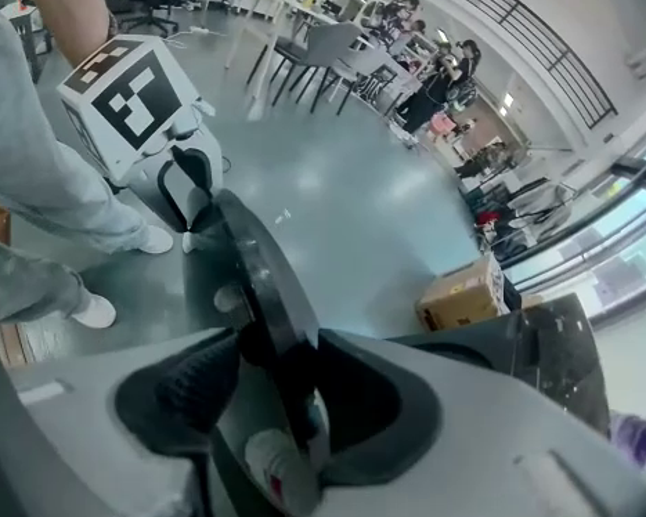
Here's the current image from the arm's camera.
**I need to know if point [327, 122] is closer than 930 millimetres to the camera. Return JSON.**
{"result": false}

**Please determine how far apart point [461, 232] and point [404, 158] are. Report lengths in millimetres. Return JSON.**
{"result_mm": 1182}

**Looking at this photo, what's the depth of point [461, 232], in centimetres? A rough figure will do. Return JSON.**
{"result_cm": 253}

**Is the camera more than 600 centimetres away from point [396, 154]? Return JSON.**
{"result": false}

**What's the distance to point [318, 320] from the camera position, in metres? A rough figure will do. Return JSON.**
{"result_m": 0.96}

